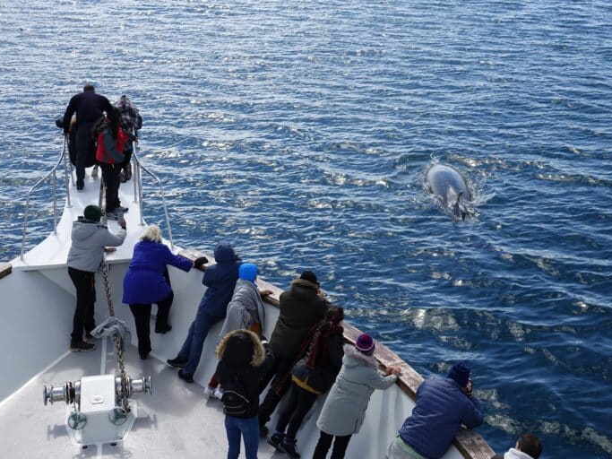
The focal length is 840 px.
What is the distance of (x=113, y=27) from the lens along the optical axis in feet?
154

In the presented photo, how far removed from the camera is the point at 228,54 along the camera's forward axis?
40.7 meters

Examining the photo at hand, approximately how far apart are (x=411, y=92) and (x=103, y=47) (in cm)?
1734

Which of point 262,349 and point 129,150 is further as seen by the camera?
point 129,150

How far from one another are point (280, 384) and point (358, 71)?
2828 centimetres

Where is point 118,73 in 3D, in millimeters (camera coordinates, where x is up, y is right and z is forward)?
(7143, -8554, 38286)

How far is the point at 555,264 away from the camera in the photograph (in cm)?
2054

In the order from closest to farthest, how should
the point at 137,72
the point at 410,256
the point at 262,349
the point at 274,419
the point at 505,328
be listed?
the point at 262,349, the point at 274,419, the point at 505,328, the point at 410,256, the point at 137,72

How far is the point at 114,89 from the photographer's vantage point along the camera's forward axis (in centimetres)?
3600

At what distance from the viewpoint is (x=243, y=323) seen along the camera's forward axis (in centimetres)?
1128

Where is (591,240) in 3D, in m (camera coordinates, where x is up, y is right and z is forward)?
(-0.29, 7.43, 21.64)

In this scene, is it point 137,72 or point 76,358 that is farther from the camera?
point 137,72

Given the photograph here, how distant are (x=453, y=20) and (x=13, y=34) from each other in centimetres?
2399

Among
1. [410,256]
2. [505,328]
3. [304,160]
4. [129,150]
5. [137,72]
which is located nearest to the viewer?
[129,150]

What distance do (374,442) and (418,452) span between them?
1.26 metres

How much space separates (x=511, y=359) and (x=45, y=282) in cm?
915

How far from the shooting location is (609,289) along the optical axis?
19297 millimetres

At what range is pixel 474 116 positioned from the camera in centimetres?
3151

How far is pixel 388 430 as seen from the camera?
33.5ft

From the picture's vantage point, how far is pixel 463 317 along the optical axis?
60.2 feet

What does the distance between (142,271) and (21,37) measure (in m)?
36.8

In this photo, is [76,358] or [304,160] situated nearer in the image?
[76,358]

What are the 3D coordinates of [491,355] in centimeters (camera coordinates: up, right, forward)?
(-255, 376, 1691)
